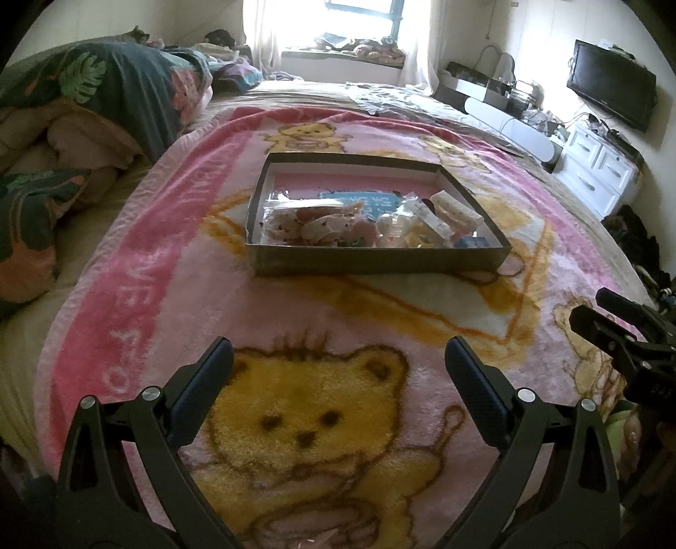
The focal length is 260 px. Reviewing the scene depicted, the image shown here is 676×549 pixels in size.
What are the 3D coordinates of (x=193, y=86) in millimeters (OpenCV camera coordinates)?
(-312, -396, 395)

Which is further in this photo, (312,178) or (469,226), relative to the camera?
(312,178)

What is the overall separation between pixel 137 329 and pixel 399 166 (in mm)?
437

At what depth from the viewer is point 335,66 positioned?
6.997 feet

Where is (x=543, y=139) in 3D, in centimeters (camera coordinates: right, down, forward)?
(143.4, -91.0, 121.6)

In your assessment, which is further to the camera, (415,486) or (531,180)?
(531,180)

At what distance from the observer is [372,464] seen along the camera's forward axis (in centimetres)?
13.5

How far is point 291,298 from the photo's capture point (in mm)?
229

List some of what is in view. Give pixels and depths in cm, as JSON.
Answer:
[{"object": "packet", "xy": [313, 222], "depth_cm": 24.2}, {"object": "box", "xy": [376, 263], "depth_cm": 24.7}]

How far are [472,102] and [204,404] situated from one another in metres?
2.70

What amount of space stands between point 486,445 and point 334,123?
28.08 inches

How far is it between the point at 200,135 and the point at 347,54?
2.59m

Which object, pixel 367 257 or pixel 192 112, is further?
pixel 192 112

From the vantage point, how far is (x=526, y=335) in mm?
218

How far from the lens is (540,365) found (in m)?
0.19

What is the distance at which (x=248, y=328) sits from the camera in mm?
201

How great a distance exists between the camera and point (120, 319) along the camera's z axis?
0.18 metres

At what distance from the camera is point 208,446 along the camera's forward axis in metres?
0.13
